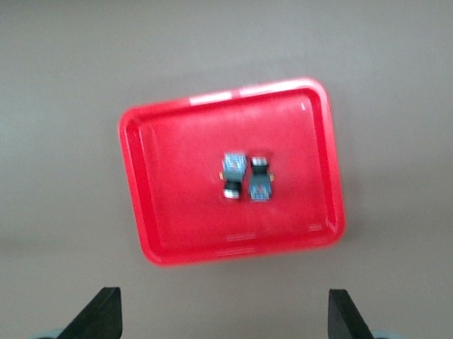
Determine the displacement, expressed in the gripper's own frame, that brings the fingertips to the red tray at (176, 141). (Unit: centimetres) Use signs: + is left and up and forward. [+10.9, +6.3, +42.2]
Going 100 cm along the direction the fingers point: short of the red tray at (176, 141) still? No.
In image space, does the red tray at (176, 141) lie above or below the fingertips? Above.
